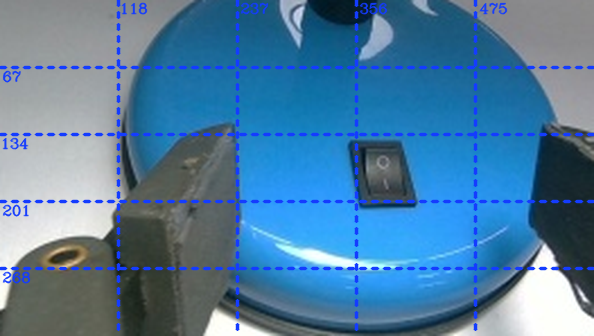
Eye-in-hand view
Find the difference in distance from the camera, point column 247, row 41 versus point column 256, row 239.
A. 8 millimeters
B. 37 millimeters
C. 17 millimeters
B
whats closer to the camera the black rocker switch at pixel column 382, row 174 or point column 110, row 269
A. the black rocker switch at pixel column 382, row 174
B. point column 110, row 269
B
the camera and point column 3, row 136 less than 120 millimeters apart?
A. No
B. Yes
A
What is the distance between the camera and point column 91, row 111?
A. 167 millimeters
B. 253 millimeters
A
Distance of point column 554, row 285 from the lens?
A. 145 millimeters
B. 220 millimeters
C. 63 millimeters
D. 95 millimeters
A
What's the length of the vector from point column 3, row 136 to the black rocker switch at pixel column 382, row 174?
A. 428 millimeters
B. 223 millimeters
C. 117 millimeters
C
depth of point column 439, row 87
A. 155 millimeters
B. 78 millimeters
A
